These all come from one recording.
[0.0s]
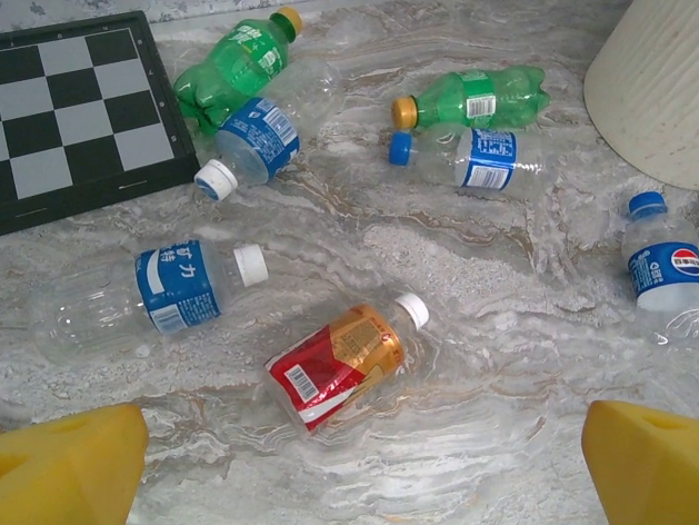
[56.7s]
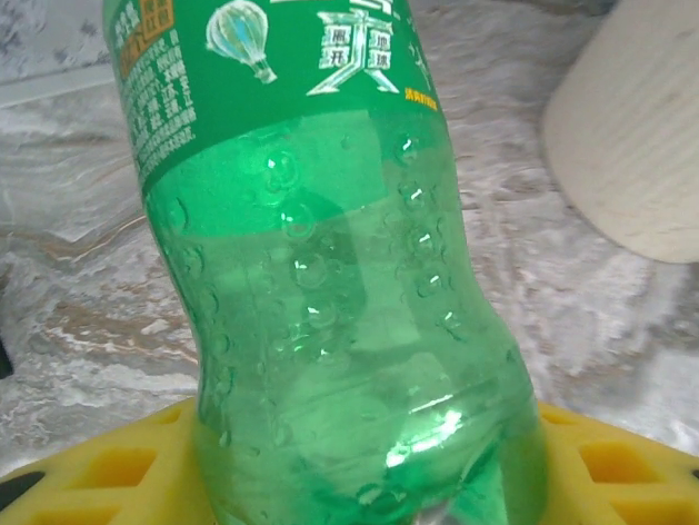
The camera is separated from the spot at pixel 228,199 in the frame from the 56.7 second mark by 61 millimetres.
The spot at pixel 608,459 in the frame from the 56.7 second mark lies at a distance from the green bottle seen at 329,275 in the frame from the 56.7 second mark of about 55 millimetres.
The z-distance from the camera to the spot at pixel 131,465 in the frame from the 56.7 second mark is 71 millimetres.
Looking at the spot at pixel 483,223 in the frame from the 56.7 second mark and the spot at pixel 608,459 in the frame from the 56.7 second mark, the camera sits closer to the spot at pixel 608,459 in the frame from the 56.7 second mark.
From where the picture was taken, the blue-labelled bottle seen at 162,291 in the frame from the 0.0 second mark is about 303 millimetres away.
